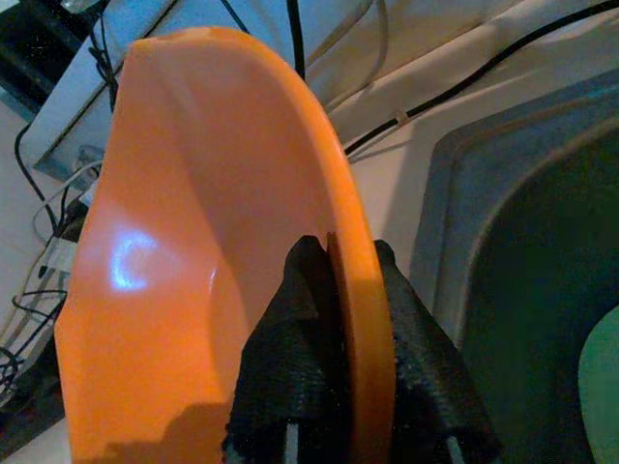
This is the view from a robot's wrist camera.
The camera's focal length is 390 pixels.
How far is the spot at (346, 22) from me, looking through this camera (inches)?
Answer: 12
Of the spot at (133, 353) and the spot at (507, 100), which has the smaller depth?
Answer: spot at (133, 353)
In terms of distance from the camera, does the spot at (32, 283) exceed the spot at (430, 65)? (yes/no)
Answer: yes
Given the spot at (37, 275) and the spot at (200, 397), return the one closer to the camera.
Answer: spot at (200, 397)
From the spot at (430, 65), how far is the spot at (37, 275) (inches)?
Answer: 26
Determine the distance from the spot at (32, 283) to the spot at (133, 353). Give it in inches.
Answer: 22
